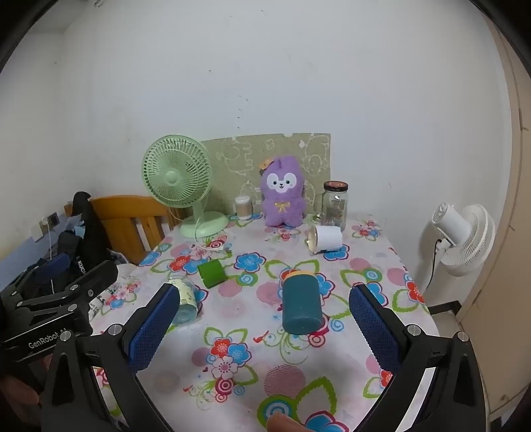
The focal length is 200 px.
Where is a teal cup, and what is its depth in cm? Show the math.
Location: (302, 306)
Endpoints: (281, 304), (321, 304)
Size in pixels = 321 − 281 = 40 px
Physical size ≈ 6.3 cm
Depth = focal length × physical size / size in pixels = 200 × 6.3 / 40 = 31.5 cm
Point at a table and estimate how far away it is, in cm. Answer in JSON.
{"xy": [382, 263], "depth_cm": 43.4}
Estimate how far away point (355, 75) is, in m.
0.48
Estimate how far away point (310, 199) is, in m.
0.70
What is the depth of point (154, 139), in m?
0.66
